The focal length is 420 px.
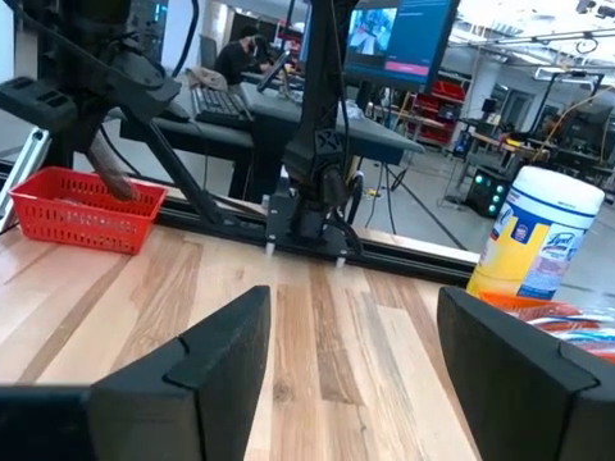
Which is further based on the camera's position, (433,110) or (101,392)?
(433,110)

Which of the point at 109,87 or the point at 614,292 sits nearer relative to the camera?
the point at 109,87

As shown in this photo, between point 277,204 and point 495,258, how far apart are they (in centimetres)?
35.7

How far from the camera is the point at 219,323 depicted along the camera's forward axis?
81mm

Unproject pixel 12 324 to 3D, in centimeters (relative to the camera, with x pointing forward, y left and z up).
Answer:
(35.6, 25.2, -8.0)

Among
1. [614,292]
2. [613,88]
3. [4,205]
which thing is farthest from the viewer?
[613,88]

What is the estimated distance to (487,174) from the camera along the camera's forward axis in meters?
4.67

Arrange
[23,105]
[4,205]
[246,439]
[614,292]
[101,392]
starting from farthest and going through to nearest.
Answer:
1. [614,292]
2. [4,205]
3. [23,105]
4. [246,439]
5. [101,392]

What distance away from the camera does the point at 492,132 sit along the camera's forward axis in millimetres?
4980

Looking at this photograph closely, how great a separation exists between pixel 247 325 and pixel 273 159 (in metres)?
0.96

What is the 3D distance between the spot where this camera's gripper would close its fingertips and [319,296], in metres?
0.43

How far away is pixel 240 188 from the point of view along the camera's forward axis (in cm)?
106.4

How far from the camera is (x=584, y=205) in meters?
0.51

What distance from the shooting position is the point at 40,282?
417 millimetres

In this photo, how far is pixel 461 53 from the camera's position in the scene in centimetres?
516.3

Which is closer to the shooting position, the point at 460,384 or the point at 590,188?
the point at 460,384

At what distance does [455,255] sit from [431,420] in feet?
1.43

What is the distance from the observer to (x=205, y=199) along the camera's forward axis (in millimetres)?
601

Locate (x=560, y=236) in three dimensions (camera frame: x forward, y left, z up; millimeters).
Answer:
(520, -323, -7)

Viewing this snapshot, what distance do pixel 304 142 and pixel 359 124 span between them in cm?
61.8

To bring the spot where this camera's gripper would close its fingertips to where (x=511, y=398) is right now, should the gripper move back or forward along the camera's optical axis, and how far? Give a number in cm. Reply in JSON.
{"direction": "back", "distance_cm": 3.7}

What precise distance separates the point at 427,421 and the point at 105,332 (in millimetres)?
301

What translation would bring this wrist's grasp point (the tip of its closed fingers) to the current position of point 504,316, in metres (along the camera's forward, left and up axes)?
(-0.024, -0.028, 0.001)

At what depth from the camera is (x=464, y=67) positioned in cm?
519.5

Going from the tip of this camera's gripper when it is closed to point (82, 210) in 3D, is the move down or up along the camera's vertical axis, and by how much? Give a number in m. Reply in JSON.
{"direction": "up", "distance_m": 0.041}

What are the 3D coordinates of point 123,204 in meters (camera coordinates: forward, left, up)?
(0.575, 0.253, 0.036)

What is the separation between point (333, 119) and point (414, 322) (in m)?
0.29
